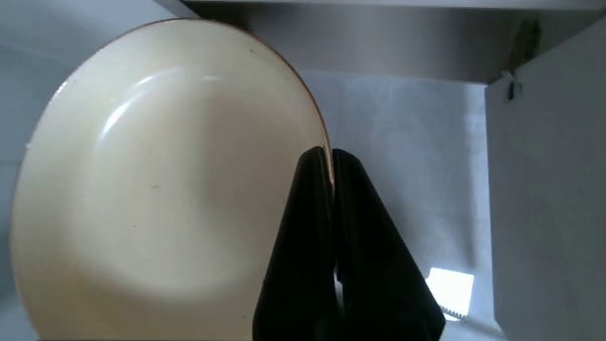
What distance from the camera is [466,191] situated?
2.160 feet

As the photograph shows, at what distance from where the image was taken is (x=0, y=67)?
57.5 centimetres

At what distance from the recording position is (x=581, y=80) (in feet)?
0.831

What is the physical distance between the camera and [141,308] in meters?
0.158

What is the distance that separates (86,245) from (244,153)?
0.299 ft

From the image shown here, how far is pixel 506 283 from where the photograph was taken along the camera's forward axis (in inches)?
18.20

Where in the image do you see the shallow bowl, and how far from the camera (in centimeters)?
(165, 189), 17.7 centimeters

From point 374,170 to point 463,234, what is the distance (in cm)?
21.9

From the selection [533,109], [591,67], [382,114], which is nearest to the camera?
[591,67]

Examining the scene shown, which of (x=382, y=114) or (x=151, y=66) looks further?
(x=382, y=114)

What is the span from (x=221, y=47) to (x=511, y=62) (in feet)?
1.288

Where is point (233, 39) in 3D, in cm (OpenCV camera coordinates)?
(-3.3, -6.2, 15.5)

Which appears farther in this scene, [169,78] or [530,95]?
[530,95]

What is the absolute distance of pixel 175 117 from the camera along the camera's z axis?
17.8 centimetres

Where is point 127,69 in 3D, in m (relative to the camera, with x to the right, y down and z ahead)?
(-0.091, -0.052, 0.170)

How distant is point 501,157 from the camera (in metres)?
0.426

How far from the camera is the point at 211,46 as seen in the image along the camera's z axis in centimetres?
16.2

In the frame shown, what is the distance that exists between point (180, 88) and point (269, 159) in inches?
2.48
